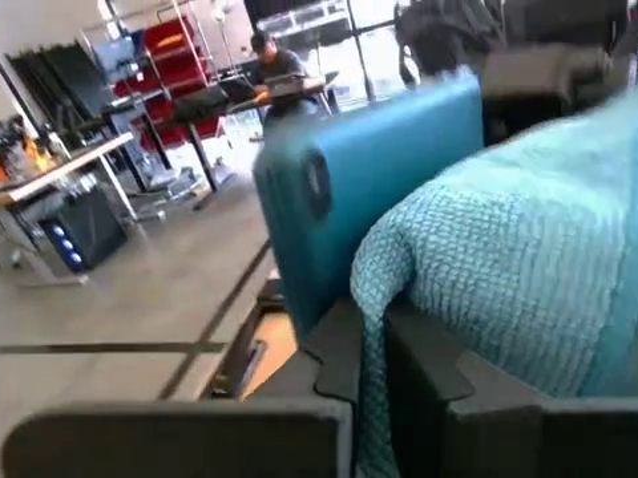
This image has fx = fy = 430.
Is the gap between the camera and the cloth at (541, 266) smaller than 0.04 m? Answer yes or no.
no
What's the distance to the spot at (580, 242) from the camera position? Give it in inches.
Around 3 in.
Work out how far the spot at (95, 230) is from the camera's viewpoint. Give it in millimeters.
It's roughly 4044 mm from the lens.
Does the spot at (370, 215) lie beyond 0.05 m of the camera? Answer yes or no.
yes
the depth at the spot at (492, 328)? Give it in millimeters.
Looks like 89 mm.
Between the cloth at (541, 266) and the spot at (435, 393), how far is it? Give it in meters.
My estimate is 0.04 m.
